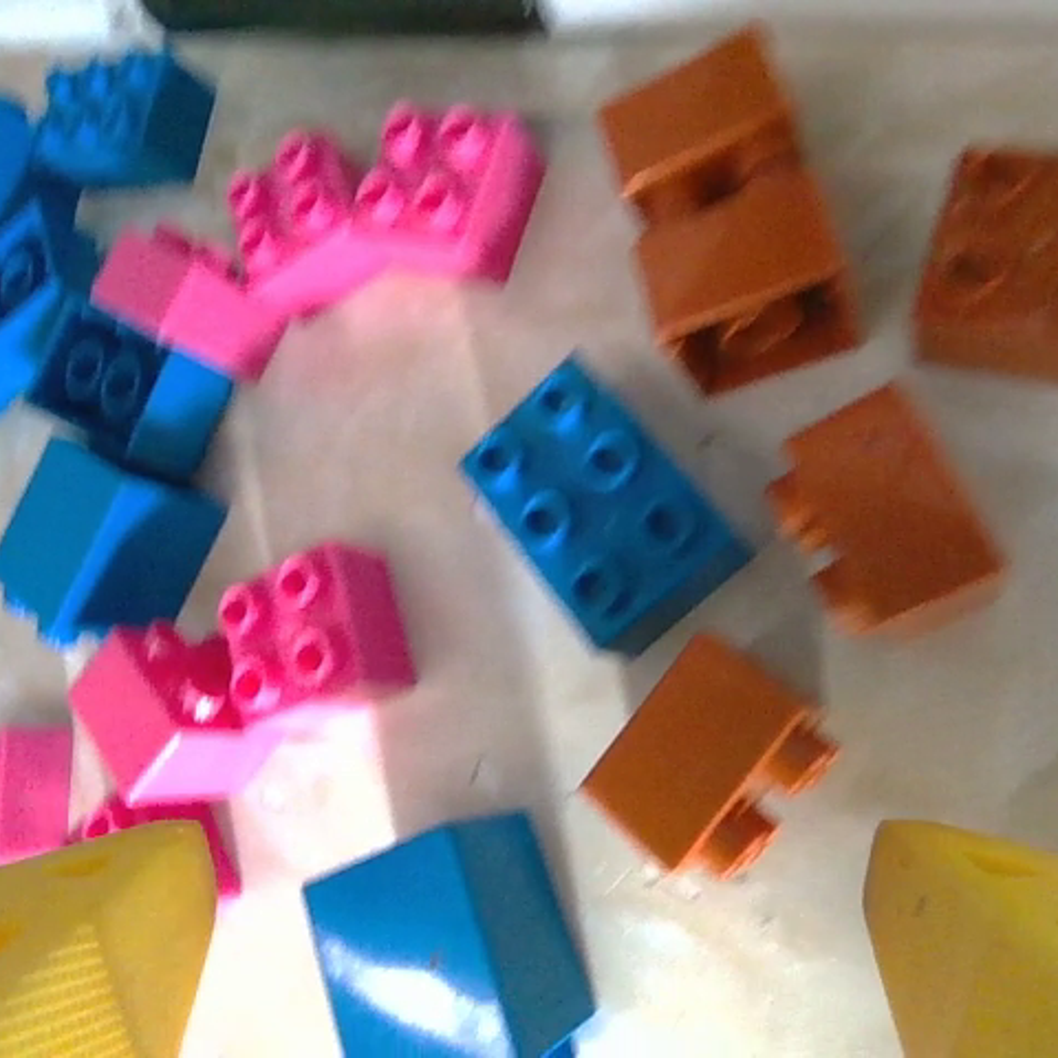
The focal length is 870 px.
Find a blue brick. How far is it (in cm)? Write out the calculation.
Position in the image: (611, 523)
Edge pixels: (514, 412), (685, 612)
Size in the image = √((685 - 514)² + (612 - 412)²) = 263 px
Actual size ≈ 4.9 cm
Depth = focal length · actual size / size in the image = 870 · 4.9 / 263 = 16.2 cm
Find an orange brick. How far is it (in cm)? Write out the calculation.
Position in the image: (719, 737)
Edge pixels: (646, 847), (777, 681)
Size in the image = √((777 - 646)² + (847 - 681)²) = 211 px
Actual size ≈ 3.1 cm
Depth = focal length · actual size / size in the image = 870 · 3.1 / 211 = 12.8 cm
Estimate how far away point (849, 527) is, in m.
0.124
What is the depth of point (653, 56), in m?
0.191
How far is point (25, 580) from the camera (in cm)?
19.8
